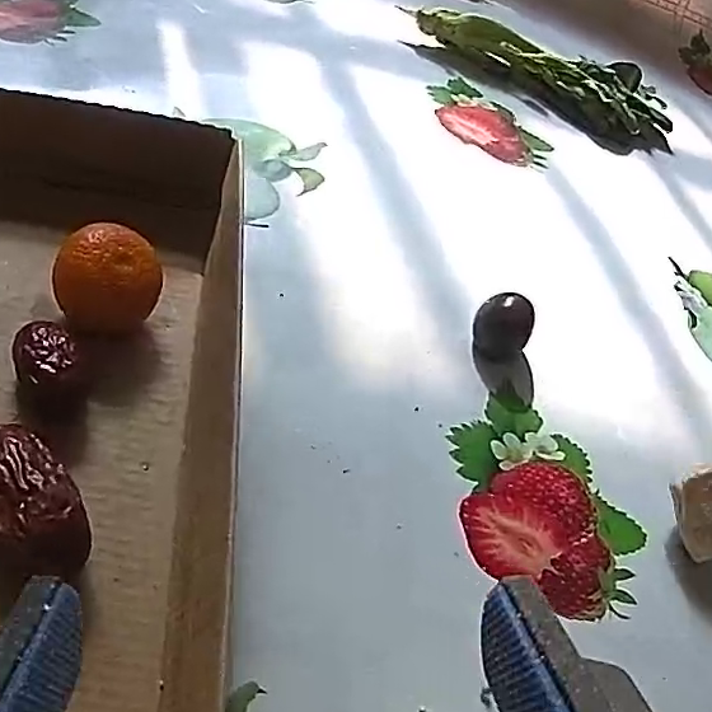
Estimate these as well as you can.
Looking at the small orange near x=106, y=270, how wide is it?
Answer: 3 cm
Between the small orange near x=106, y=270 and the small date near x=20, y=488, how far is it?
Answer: 8 cm
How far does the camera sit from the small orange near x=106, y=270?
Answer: 23 cm
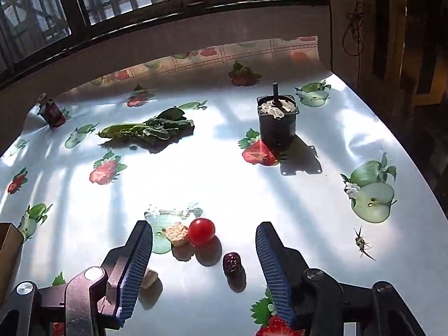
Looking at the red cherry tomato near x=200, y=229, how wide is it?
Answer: 3 cm
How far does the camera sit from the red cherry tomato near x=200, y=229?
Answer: 25 cm
